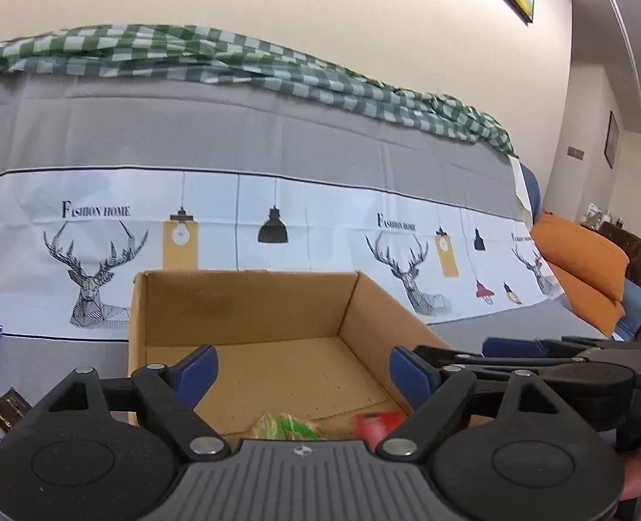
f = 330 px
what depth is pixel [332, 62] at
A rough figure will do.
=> Approximately 30 in.
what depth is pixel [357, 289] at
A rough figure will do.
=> Approximately 17 in.
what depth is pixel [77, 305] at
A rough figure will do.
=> Approximately 16 in.
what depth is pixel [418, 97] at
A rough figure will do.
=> Approximately 32 in.
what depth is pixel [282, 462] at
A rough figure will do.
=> Approximately 2 in.
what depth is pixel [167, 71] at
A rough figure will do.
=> Approximately 18 in.
